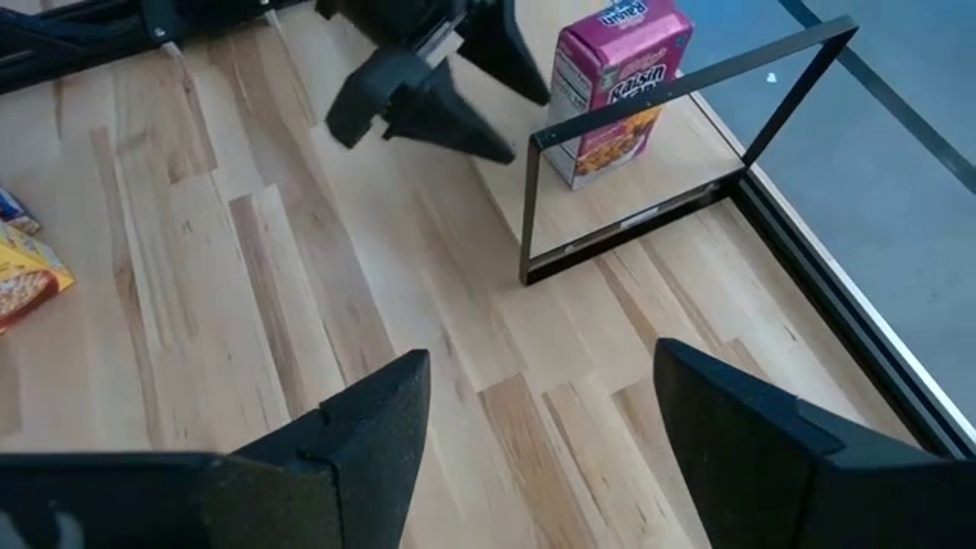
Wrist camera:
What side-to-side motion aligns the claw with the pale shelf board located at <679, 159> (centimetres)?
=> It comes to 13.5 centimetres right.
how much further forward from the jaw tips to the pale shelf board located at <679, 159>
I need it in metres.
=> 0.309 metres or so.
